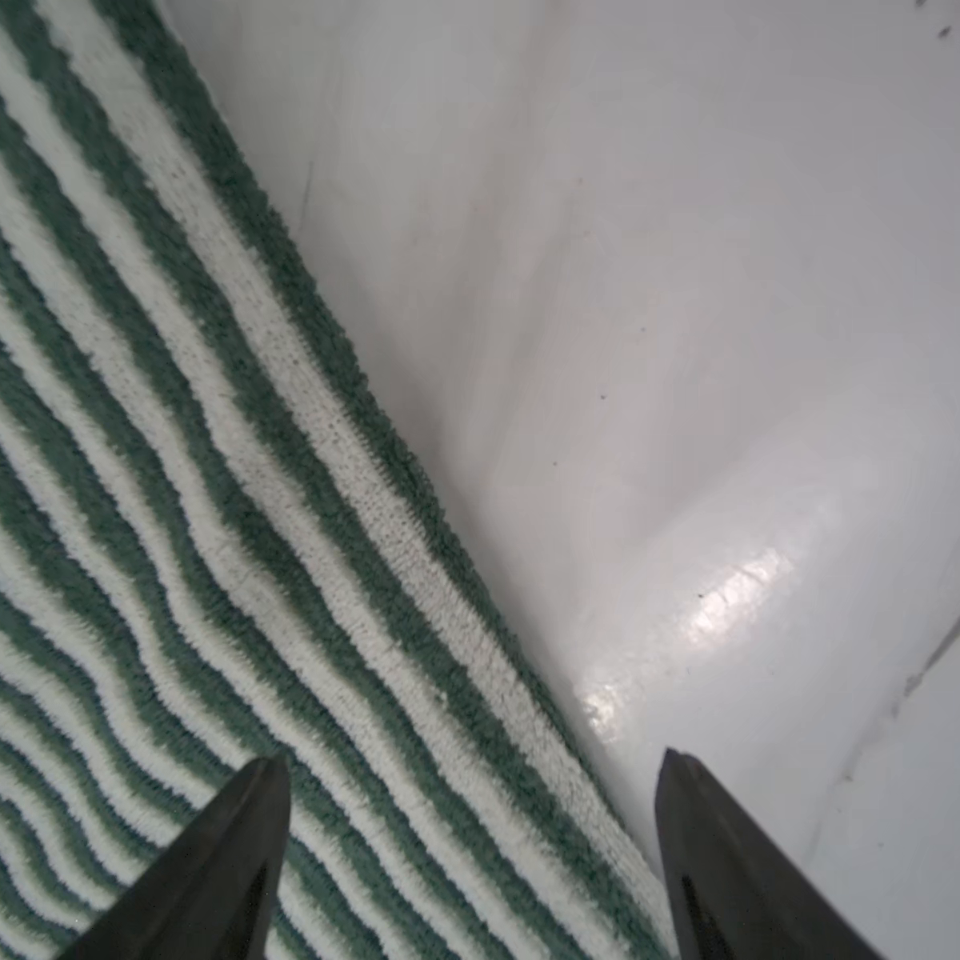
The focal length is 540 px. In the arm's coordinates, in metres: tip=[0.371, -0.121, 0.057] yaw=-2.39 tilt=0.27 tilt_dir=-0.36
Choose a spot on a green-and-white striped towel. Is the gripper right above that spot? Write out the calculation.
Green-and-white striped towel: at (96, 562)
Going straight down, the gripper lands at: (501, 662)
Error right in the picture ≈ -0.101 m
Error up in the picture ≈ 0.022 m
Picture right, in the arm's axes = (cos(yaw), sin(yaw)) = (cos(-2.39), sin(-2.39)) = (-0.731, -0.683)
Picture up, in the arm's axes = (-sin(yaw), cos(yaw)) = (0.683, -0.731)
Move = error right × picture right + error up × picture up = -0.101 × (-0.731, -0.683) + 0.022 × (0.683, -0.731) = (0.089, 0.053) m
Goal = tip + move = (0.371, -0.121) + (0.089, 0.053) = (0.460, -0.068) m
Distance to move = √(0.089² + 0.053²) = 0.104 m
Lined up (within 0.02 m)? 0.104 ≥ 0.02, so no
